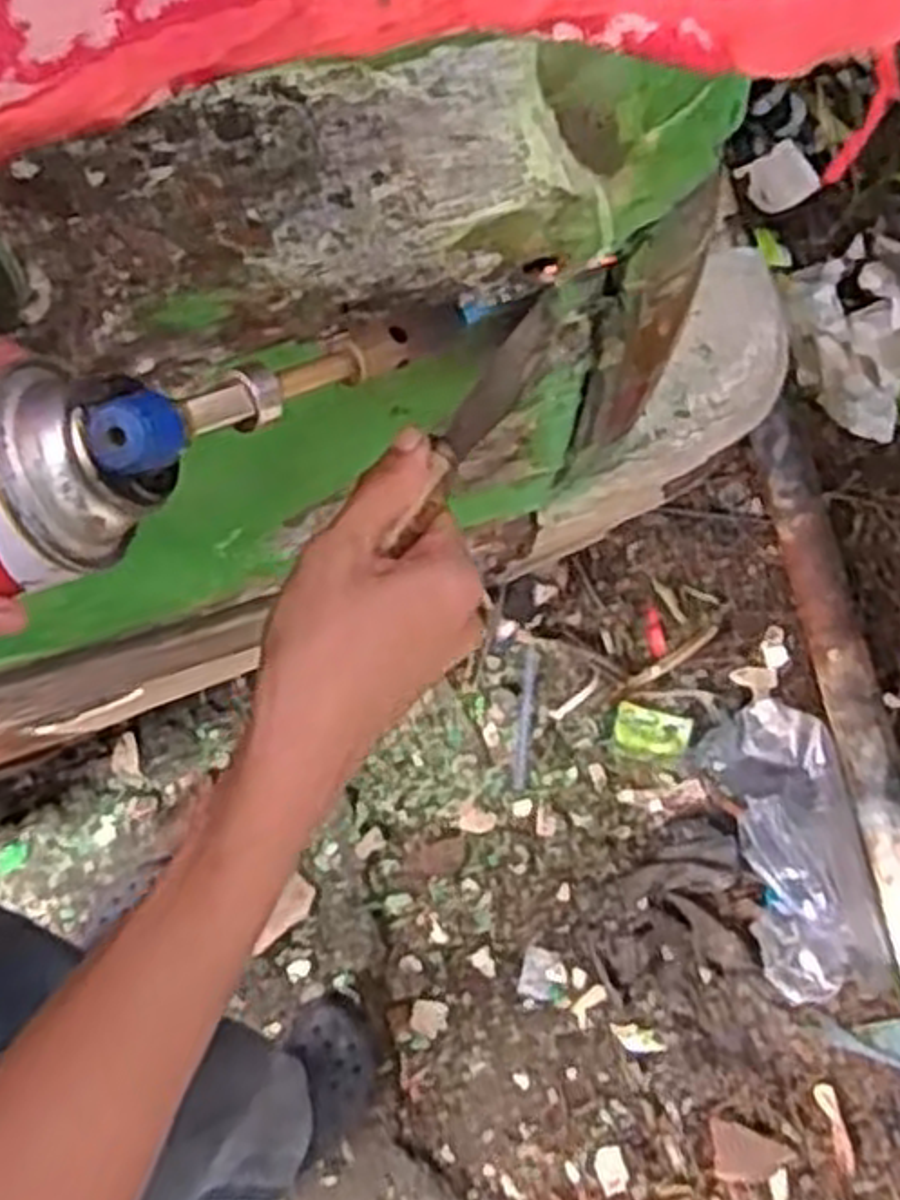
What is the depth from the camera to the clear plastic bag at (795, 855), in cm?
123.8
